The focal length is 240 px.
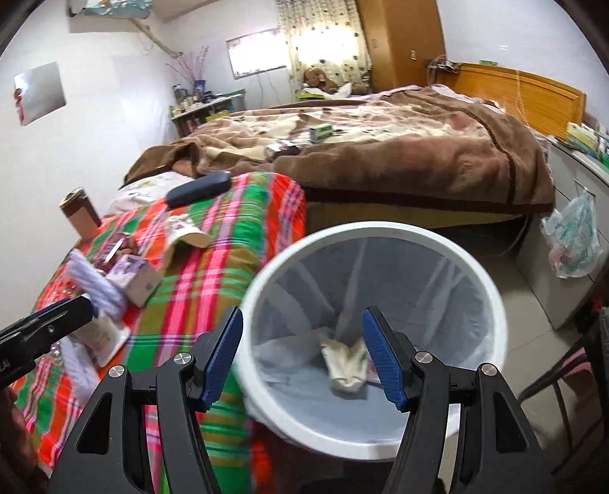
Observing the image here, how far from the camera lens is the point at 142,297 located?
0.756 feet

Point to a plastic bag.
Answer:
[574, 235]

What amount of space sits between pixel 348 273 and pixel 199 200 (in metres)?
0.313

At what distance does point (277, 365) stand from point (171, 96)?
9.271 ft

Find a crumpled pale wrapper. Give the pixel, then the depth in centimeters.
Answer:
[345,363], 26.5 centimeters

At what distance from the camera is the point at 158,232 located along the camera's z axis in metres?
0.363

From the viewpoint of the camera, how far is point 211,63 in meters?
1.943

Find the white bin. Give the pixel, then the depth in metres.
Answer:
(383, 242), 0.271 metres

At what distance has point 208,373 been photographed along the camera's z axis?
6.9cm

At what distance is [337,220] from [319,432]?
0.572 m

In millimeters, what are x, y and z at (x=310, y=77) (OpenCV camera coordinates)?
(72, -1772, 2042)

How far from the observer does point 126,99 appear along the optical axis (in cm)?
127.1

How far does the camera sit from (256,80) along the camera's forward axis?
2.160 meters

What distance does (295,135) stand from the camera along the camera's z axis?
916 millimetres

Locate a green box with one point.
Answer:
(321,132)

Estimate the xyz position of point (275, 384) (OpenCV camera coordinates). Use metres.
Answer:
(-0.023, 0.112, 0.170)

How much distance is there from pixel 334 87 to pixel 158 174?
2.035 metres

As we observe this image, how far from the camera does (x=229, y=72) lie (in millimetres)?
2055

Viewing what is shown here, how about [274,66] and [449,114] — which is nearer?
[449,114]

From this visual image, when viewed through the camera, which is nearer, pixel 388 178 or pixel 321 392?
pixel 321 392

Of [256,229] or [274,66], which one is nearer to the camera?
[256,229]
